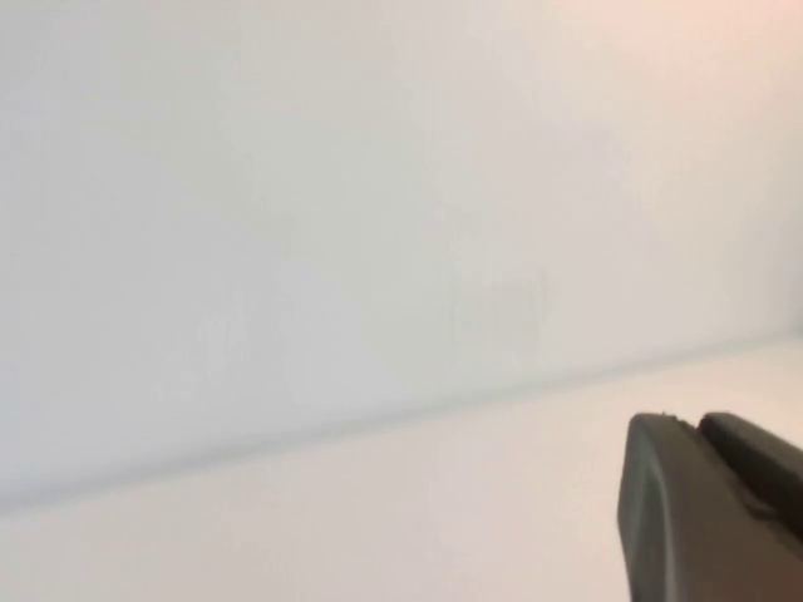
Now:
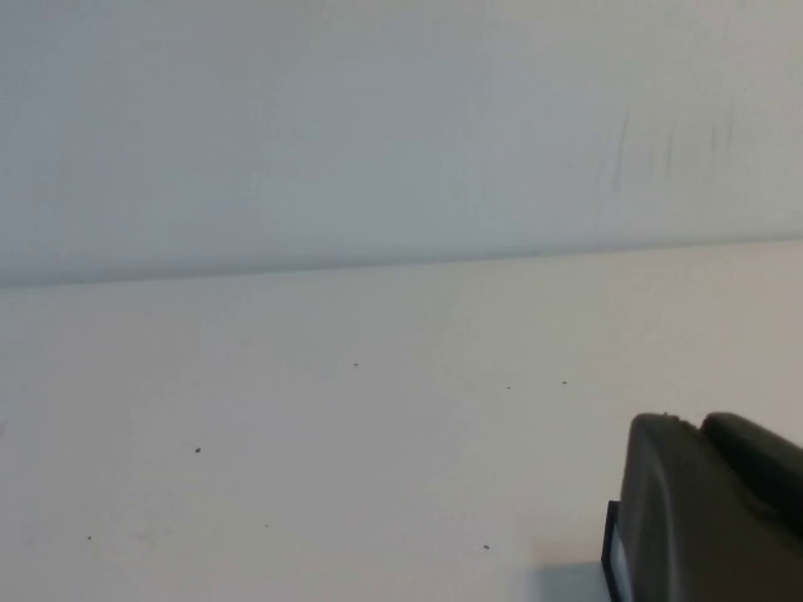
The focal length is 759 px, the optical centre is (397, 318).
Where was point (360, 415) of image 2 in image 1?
out of view
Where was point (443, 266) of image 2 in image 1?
[288, 445]
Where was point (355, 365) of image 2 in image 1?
out of view
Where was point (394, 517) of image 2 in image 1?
out of view
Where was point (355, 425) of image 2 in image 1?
out of view
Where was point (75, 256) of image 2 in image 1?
out of view
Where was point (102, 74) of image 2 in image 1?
out of view
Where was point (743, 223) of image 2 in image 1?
[557, 368]
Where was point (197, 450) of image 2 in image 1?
out of view
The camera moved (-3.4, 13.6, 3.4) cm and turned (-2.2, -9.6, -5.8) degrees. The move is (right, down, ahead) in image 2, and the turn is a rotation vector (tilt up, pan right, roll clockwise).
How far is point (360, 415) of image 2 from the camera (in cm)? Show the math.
Match in image 1: out of view, so can't triangulate
Depth by eye ≈ 46.5 cm
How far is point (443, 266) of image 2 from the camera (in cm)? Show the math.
Match in image 1: (288, 445)
Lens distortion: small
With the camera's turn undone = (288, 445) rotated by (2.2, 9.6, 5.8) degrees = (405, 409)
Parallax in y = 409 − 266 = 143 px
Pixels from centre = 409 − 318 = 91 px
Depth = (focal length × move down − pixels from centre × move ahead) ÷ parallax = (759 × 13.6 − 91 × 3.4) ÷ 143 = (10322.4 − 309.4) ÷ 143 = 10013 ÷ 143 = 70.0 cm
